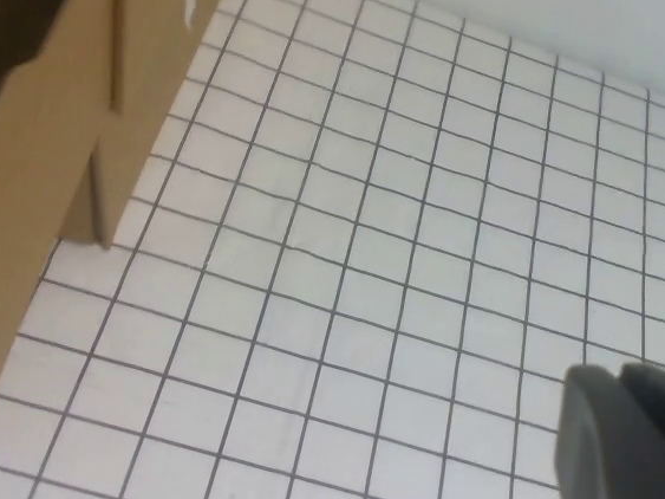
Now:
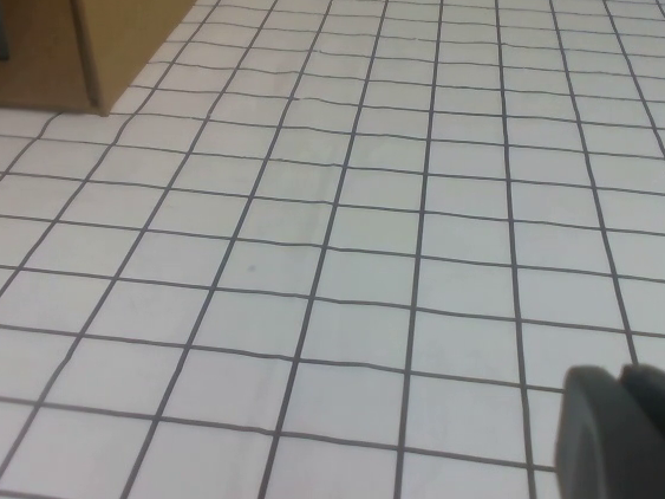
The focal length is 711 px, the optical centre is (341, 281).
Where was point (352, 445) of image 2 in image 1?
out of view
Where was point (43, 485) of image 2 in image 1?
out of view
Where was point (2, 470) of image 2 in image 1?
out of view
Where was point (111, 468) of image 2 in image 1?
out of view
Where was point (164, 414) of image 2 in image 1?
out of view
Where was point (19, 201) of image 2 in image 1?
[32, 377]
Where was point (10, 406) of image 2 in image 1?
out of view
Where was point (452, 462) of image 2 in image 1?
out of view
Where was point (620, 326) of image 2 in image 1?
out of view
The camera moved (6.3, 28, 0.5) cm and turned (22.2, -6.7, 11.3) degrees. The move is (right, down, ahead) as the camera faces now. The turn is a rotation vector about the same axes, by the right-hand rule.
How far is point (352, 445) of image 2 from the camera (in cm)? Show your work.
Same point in image 1: out of view, so can't triangulate
Depth by eye ≈ 25.6 cm
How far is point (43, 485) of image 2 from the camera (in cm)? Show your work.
Same point in image 1: out of view, so can't triangulate
Depth by eye ≈ 24.3 cm
